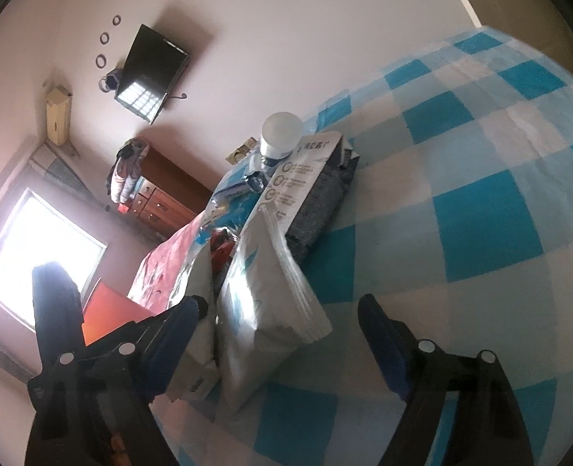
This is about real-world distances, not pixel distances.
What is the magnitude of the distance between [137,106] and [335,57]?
4.584ft

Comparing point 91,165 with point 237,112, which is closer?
point 237,112

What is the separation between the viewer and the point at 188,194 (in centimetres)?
200.0

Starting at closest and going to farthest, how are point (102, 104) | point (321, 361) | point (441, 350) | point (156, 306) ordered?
point (441, 350) → point (321, 361) → point (156, 306) → point (102, 104)

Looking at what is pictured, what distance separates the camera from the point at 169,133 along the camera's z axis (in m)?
1.642

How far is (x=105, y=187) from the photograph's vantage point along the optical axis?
87.12 inches

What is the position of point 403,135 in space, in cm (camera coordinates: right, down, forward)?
(9.7, -8.0, 16.9)

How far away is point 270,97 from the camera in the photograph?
1.269 m

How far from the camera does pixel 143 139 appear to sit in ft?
5.622

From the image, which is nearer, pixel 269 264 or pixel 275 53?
pixel 269 264

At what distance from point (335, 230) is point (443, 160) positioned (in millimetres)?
95

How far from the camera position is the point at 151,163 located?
5.810ft

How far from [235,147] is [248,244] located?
1702mm

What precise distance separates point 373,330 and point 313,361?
59mm

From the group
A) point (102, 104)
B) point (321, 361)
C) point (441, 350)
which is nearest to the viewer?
point (441, 350)

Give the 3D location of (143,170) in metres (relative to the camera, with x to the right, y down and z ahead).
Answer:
(-1.206, -0.532, 1.703)

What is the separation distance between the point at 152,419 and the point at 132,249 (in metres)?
2.970

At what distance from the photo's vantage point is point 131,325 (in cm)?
11.1

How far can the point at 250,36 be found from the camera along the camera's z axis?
0.940 metres

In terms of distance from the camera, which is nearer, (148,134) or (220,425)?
(220,425)

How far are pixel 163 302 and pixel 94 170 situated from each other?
2.557m

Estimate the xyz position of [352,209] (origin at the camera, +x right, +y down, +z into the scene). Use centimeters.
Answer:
(4.9, -1.7, 17.2)

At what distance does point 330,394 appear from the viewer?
107 mm
